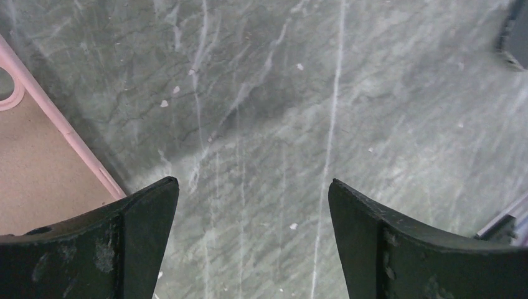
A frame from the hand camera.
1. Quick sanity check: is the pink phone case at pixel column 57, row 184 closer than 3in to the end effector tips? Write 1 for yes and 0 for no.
0
